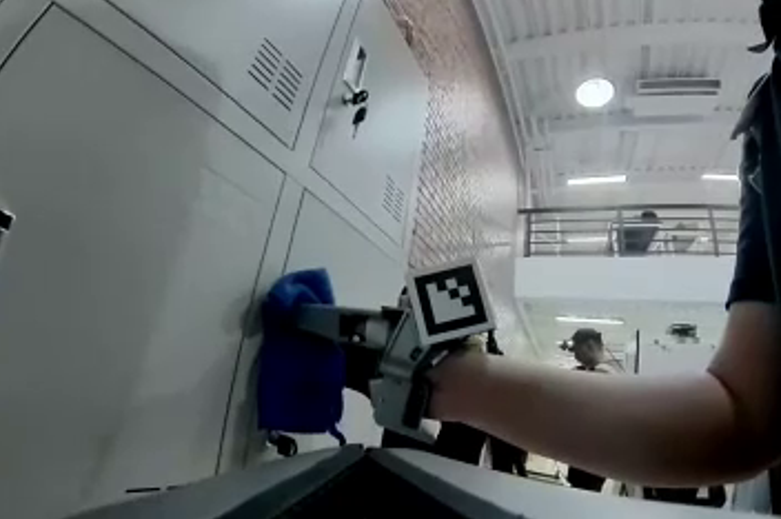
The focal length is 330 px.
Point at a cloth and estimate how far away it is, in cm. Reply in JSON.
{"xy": [300, 353], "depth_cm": 32.9}
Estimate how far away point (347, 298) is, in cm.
44.2
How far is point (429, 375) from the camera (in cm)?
28.4
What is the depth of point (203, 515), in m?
0.065
